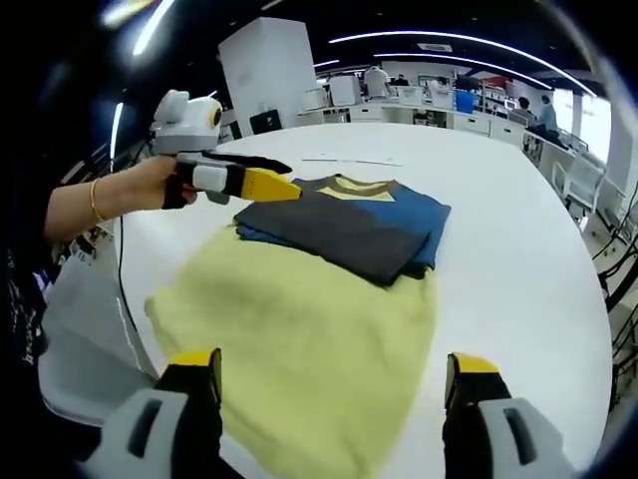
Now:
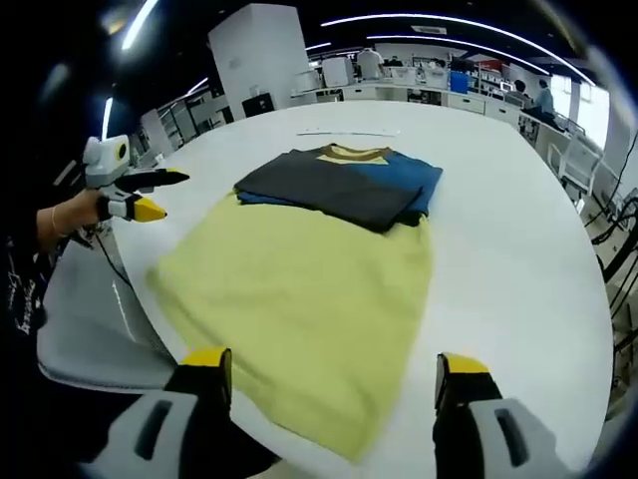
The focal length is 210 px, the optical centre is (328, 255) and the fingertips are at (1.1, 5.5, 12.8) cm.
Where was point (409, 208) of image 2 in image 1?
[415, 258]
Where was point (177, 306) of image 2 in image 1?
[175, 350]
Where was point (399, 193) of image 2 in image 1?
[405, 239]
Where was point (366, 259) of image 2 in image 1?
[367, 318]
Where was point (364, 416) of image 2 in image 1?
[357, 471]
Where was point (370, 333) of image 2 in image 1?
[367, 396]
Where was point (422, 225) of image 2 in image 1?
[427, 278]
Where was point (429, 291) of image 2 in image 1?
[431, 347]
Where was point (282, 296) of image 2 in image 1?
[279, 352]
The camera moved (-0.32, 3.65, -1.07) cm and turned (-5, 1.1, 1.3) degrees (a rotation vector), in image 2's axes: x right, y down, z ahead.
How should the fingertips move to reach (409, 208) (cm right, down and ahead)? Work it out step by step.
Match in image 1: (415, 258)
Lens distortion: too large to triangulate
Estimated depth ≈ 22.0 cm
Right of the camera ≈ 9.0 cm
Down from the camera ≈ -5.3 cm
Offset = (right, down, depth) - fingertips = (9.0, -5.3, 22.0) - (1.1, 5.5, 12.8) = (7.9, -10.8, 9.2) cm
Would the fingertips close on that exact spot? no
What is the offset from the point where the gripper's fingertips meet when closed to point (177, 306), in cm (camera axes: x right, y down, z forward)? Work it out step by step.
Match in image 1: (175, 350)
Lens distortion: too large to triangulate
Estimated depth ≈ 20.5 cm
Right of the camera ≈ -18.7 cm
Down from the camera ≈ 6.4 cm
Offset = (right, down, depth) - fingertips = (-18.7, 6.4, 20.5) - (1.1, 5.5, 12.8) = (-19.8, 0.9, 7.7) cm
Would the fingertips close on that exact spot? no
